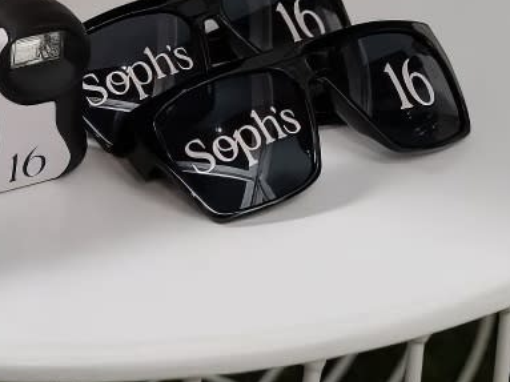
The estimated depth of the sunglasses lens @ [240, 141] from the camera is 79 cm.
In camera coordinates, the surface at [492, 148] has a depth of 83 cm.
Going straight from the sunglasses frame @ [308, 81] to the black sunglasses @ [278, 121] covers 4 cm.
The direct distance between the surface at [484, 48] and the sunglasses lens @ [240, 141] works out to 14 cm.
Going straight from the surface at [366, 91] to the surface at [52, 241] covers 12 cm.
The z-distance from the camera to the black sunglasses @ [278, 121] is 80 cm.
